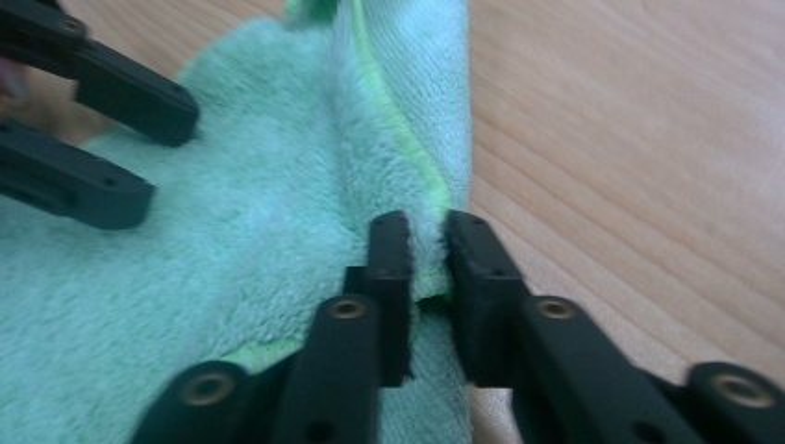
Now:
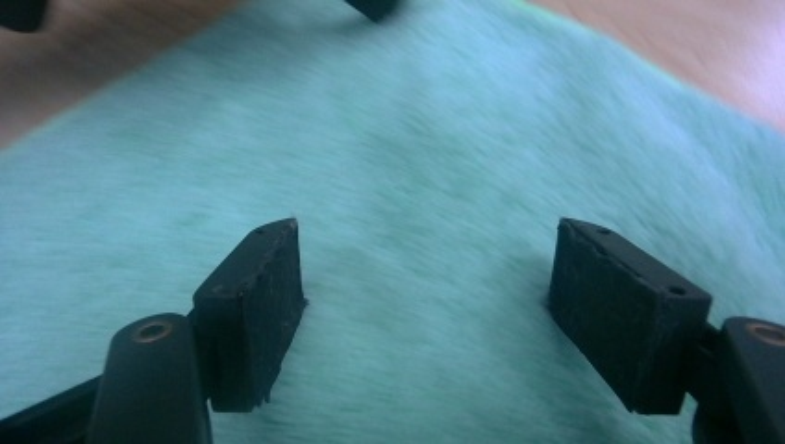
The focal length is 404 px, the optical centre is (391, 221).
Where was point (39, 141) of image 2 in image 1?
hidden
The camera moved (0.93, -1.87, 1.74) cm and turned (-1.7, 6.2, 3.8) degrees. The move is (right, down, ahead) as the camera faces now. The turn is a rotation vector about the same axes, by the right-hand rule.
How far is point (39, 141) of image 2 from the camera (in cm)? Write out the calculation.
In image 1: hidden, so can't triangulate
Depth ≈ 14.5 cm
